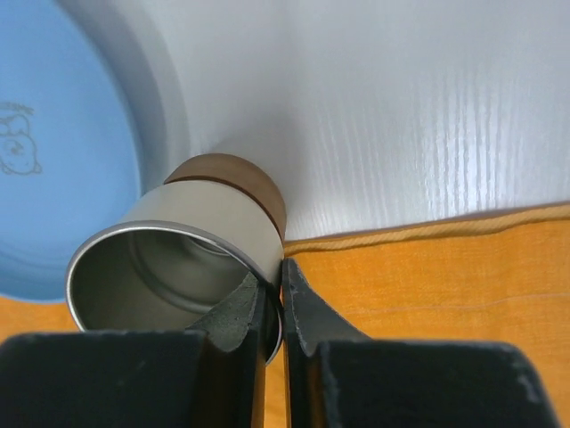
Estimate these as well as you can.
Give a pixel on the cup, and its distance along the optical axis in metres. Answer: (209, 218), 0.118 m
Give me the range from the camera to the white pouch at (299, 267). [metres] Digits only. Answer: No white pouch in view.
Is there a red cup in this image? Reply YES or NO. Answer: NO.
